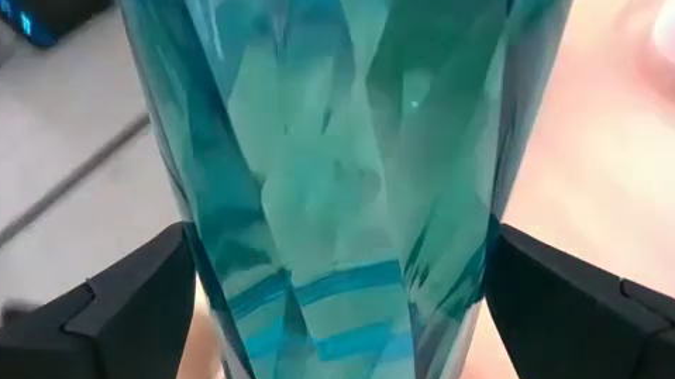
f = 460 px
- Distance of the spot at 331,140 from the lens? Write numbers in words.
- three inches
- I want the one farther from the camera, the spot at 38,83 or the spot at 248,131.
- the spot at 38,83
- How far into the scene is the spot at 562,289, counting from the camera? Write numbers in words.
- three inches
